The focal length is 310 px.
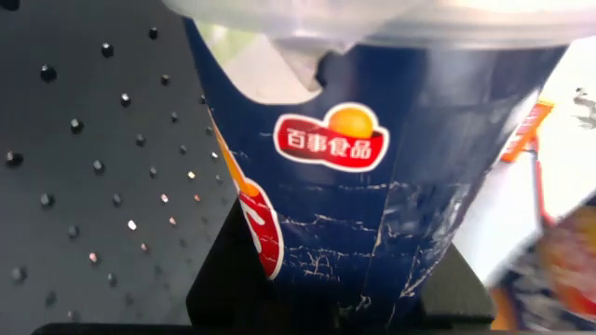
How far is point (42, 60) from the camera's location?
113 millimetres

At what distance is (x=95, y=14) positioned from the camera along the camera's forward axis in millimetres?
118
